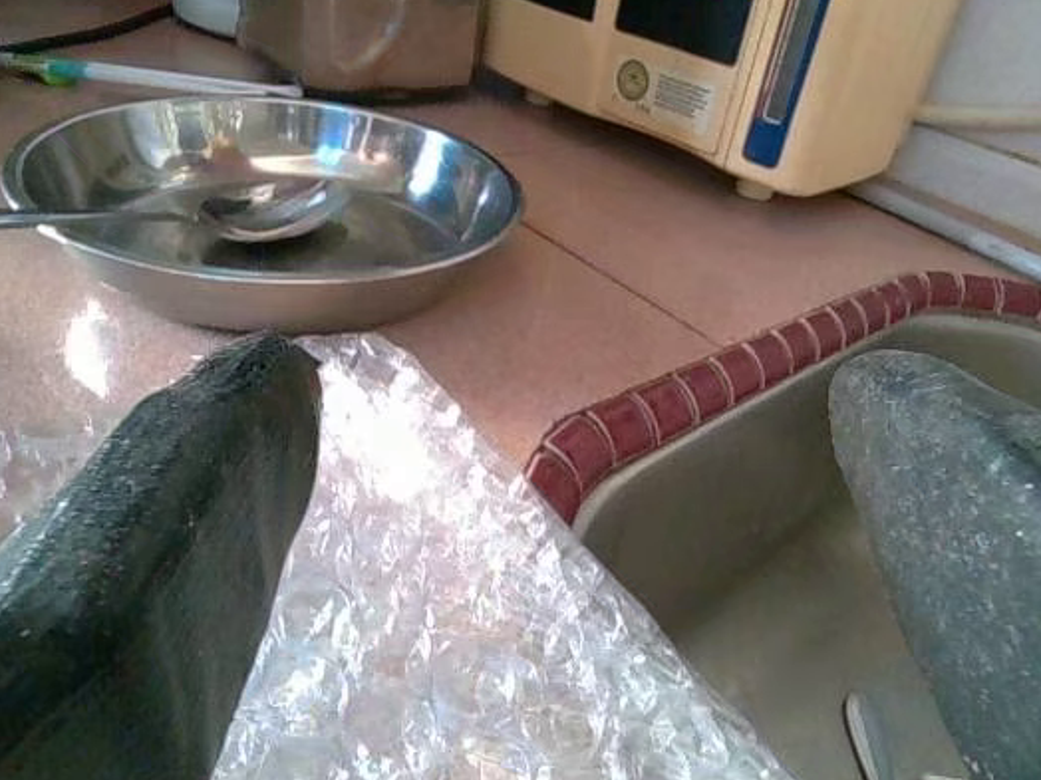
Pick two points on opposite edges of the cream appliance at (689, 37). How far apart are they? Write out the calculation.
Actual size ~ 23.3 cm
Endpoints: (487, 37), (944, 37)
Size in the image = 944 - 487 = 457 px
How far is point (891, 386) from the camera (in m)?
0.089
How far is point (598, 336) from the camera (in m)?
0.266
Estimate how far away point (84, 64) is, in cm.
38.8
